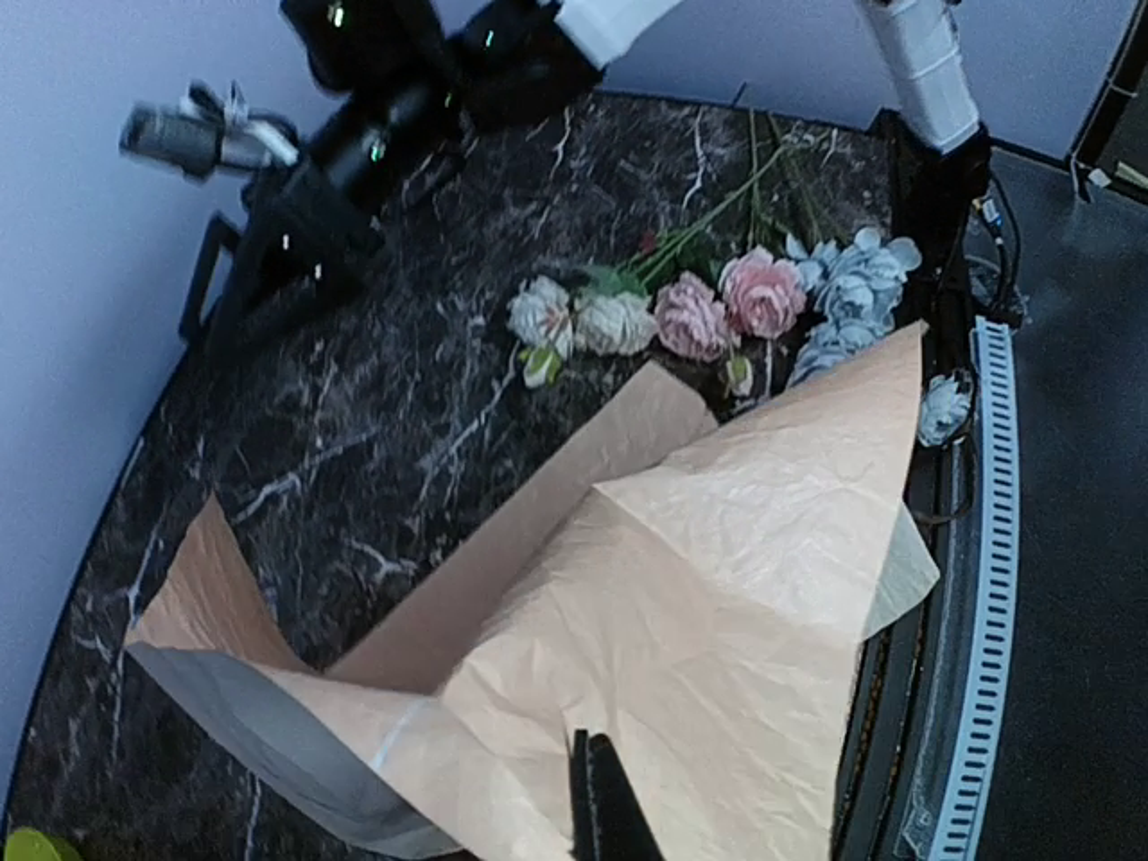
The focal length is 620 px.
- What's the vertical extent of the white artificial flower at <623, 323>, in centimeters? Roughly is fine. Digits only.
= 5
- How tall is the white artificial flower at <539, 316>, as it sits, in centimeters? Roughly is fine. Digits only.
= 6
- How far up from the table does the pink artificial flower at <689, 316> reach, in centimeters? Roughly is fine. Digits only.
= 6
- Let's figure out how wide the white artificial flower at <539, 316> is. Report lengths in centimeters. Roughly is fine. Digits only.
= 5
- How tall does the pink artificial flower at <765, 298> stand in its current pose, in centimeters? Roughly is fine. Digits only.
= 6
